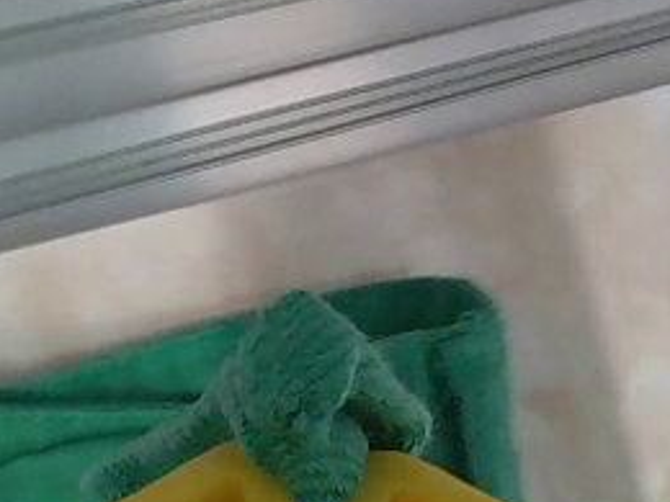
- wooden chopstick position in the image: not in view
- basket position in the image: basket not found
- measured depth of the point at [521, 189]: 27 centimeters
- the point at [3, 68] depth (from camera): 26 centimeters
